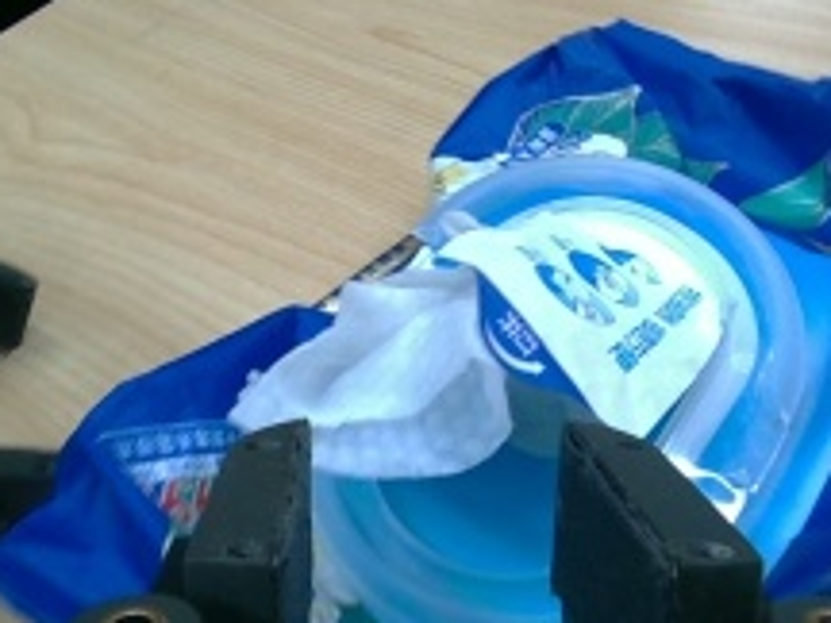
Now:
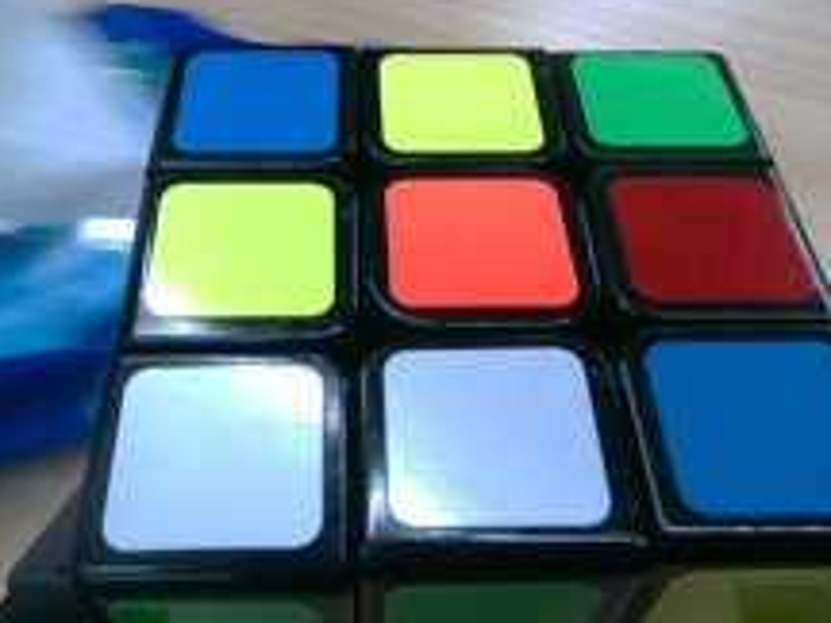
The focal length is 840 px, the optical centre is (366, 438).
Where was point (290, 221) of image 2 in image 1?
out of view
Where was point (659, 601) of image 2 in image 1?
out of view
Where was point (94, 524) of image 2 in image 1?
moved
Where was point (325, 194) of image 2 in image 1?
out of view
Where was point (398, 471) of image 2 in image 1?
out of view
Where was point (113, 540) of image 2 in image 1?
moved
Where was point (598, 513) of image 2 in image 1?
out of view
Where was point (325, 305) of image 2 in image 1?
out of view
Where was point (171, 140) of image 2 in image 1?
moved
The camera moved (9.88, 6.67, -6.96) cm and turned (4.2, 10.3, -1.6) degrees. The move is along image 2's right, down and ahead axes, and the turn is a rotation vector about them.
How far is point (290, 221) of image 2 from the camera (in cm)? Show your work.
Match in image 1: out of view, so can't triangulate
Depth by eye ≈ 7.3 cm
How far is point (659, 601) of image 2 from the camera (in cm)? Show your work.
Match in image 1: out of view, so can't triangulate
Depth by eye ≈ 6.3 cm
